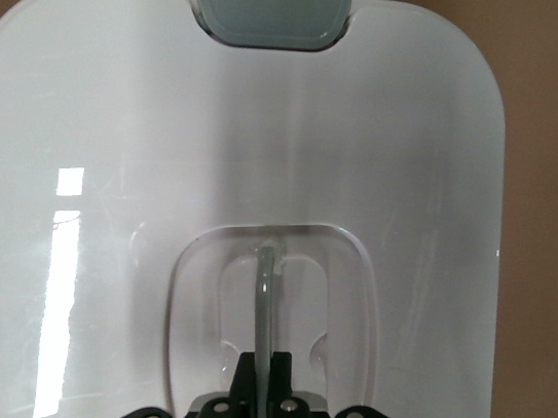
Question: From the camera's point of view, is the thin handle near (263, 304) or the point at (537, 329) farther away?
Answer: The point at (537, 329).

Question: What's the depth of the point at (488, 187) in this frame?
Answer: Roughly 206mm.

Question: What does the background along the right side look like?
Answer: It is a plain brown surface.

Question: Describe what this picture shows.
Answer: A close view of a glossy white panel with rounded corners, a grey-green piece at its top edge, and a thin grey bar in a recess near the black gripper at the bottom.

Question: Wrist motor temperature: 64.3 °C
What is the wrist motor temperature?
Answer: The wrist motor temperature is 64.3 °C.

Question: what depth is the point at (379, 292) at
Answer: Roughly 210mm.

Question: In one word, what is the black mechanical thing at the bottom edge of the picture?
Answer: Gripper

